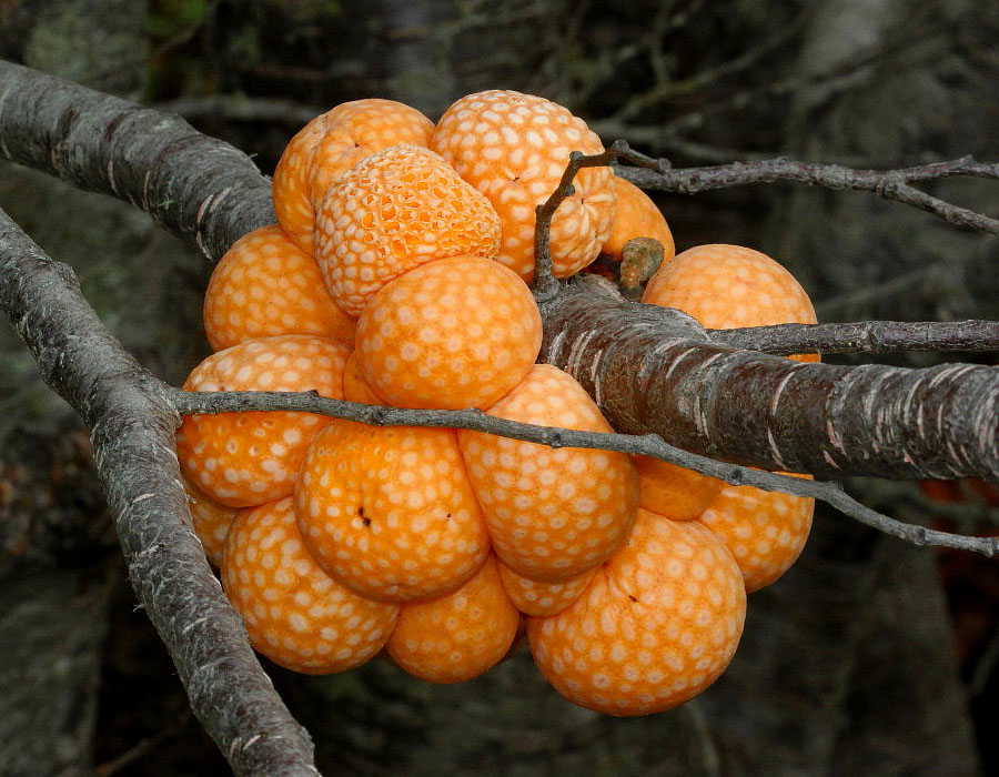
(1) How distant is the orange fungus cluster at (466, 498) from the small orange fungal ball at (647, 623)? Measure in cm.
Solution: about 2.8 centimeters
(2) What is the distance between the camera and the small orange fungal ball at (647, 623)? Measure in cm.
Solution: about 19.7 centimeters
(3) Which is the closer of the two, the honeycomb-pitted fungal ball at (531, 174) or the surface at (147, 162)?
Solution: the honeycomb-pitted fungal ball at (531, 174)
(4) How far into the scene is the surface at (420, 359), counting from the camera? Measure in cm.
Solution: about 18.5 centimeters
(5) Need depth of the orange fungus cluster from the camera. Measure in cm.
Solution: about 19.1 centimeters
